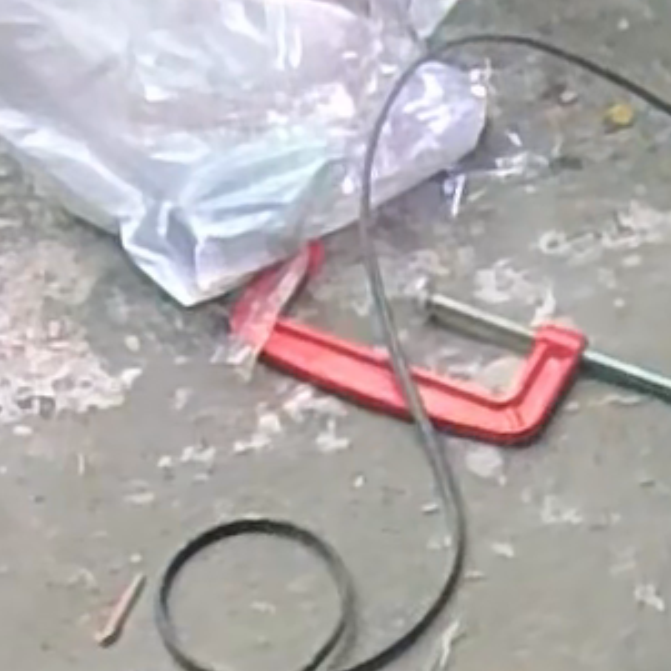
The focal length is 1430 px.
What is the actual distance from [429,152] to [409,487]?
25.7 centimetres

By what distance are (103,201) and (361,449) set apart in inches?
9.55

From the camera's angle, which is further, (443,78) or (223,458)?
(443,78)

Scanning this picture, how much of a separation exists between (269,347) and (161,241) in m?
0.10

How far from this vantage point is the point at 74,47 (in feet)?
2.89

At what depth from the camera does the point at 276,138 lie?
864 millimetres

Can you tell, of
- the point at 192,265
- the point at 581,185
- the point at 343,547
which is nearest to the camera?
the point at 343,547

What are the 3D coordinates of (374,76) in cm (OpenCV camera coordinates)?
(2.4, -15.7, 86.6)

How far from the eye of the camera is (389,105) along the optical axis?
87.5 cm

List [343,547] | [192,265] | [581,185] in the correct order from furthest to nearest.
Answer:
[581,185]
[192,265]
[343,547]

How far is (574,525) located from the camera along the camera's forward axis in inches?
29.73

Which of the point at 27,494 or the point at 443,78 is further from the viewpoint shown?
the point at 443,78

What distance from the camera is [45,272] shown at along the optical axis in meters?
0.92

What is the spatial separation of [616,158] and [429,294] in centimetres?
19.2

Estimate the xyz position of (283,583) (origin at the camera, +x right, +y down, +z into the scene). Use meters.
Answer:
(-0.026, 0.126, 0.734)

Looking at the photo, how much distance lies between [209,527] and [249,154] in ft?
0.77

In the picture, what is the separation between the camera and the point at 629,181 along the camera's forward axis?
0.96 meters

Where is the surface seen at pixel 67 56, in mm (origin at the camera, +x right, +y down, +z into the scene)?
(-163, -170, 883)

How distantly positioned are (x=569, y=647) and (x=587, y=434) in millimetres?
143

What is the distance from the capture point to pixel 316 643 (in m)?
0.70

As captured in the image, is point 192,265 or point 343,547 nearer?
point 343,547

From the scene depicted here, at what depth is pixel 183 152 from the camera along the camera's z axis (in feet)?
2.86

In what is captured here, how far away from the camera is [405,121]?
89.5 cm
